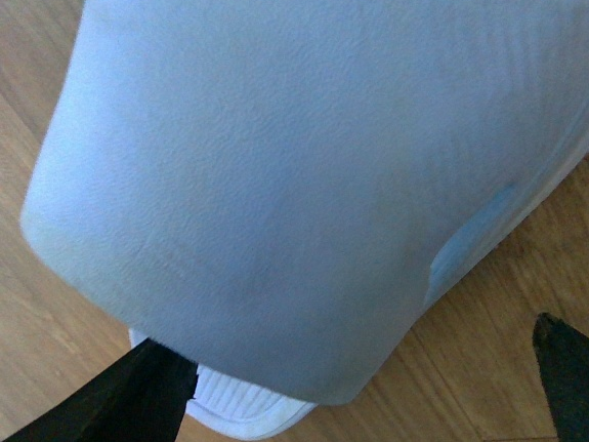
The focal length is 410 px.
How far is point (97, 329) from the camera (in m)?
0.211
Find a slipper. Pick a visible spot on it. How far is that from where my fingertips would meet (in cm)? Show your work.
Where the fingertips would meet: at (363, 322), depth ≈ 10.2 cm
Slipper: at (307, 170), depth ≈ 6.0 cm
Forward = object depth − fingertip depth = 6.0 − 10.2 = -4.2 cm
Right of the fingertips ≈ -1.2 cm
Down from the fingertips ≈ -3.1 cm
Distance = √(forward² + right² + down²) = √((-4.2)² + (-1.2)² + (-3.1)²) = 5.4 cm
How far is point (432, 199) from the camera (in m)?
0.067
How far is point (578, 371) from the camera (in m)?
0.080
